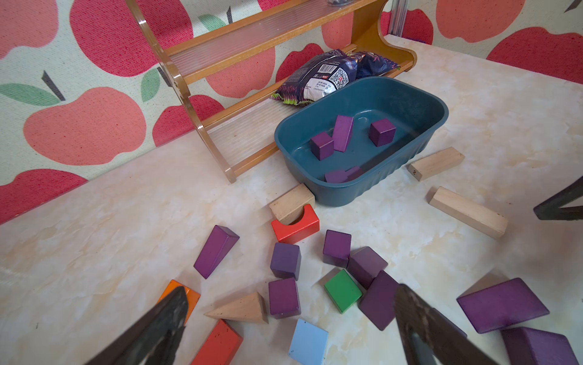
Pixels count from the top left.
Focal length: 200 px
### If you flipped this picture across its vertical axis, on which side of the light-blue block @ (310, 337) would the purple brick @ (505, 304) be: left or right?
left

### If the purple brick @ (505, 304) were pushed to the right in the image, would it end up nearer the photo's centre?
no

### Is it true that the light-blue block @ (310, 337) is closer to the camera than the dark purple cube @ (381, 132)?
yes

### In OpenGL-style texture coordinates with v = 0 at the bottom of the image, which has the smaller v, the dark purple cube @ (381, 132) or the light-blue block @ (310, 337)?
the light-blue block

### From the camera's perspective, if the gripper moves sideways to knock the dark purple cube @ (381, 132) aside, is the gripper side farthest from the dark purple cube @ (381, 132) its right or left?
left

